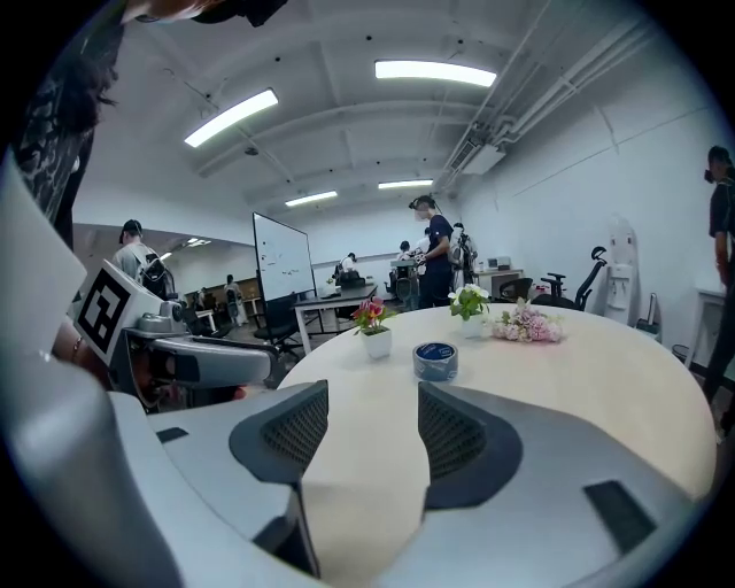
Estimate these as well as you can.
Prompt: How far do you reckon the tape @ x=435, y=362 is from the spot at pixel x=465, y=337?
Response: Approx. 22.8 centimeters

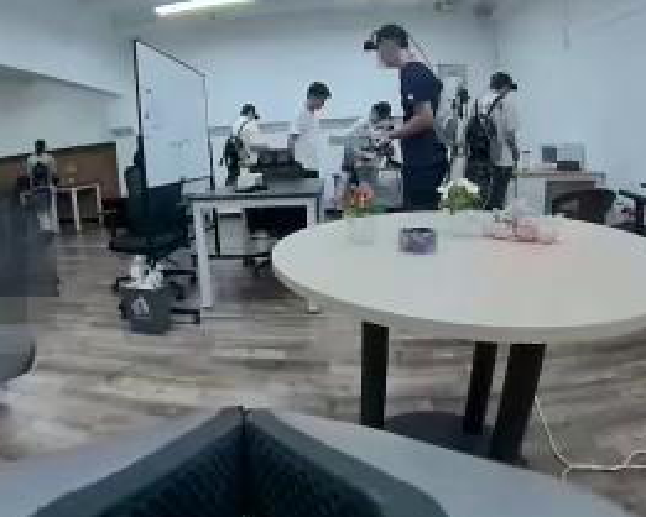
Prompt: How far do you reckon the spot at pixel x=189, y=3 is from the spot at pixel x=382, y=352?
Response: Approx. 444.3 centimeters

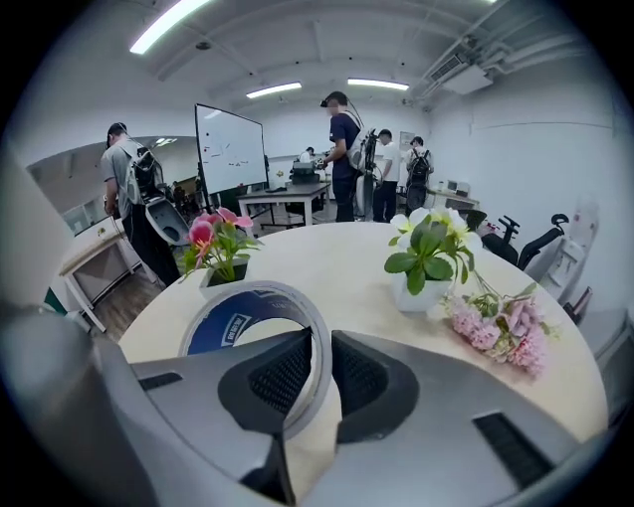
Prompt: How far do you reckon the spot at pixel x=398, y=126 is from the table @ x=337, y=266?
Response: Approx. 507.8 centimeters

